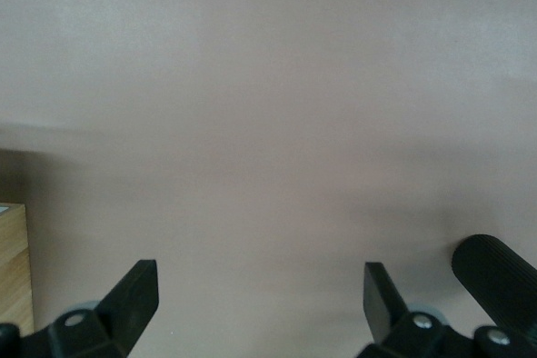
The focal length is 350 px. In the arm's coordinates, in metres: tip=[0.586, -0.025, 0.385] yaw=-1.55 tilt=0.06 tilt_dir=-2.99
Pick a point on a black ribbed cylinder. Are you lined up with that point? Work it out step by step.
Black ribbed cylinder: pixel (522, 301)
Spot straight below the gripper: (275, 137)
Offset right in the picture ≈ 0.305 m
Offset up in the picture ≈ -0.187 m
Picture right, in the arm's axes = (cos(yaw), sin(yaw)) = (cos(-1.55), sin(-1.55)) = (0.021, -1.000)
Picture up, in the arm's axes = (-sin(yaw), cos(yaw)) = (1.000, 0.021)
Move = offset right × picture right + offset up × picture up = 0.305 × (0.021, -1.000) + (-0.187) × (1.000, 0.021) = (-0.181, -0.309) m
Target = tip + move = (0.586, -0.025) + (-0.181, -0.309) = (0.405, -0.334) m
Distance to move = √((-0.181)² + (-0.309)²) = 0.358 m
Lined up (within 0.02 m)? 0.358 ≥ 0.02, so no
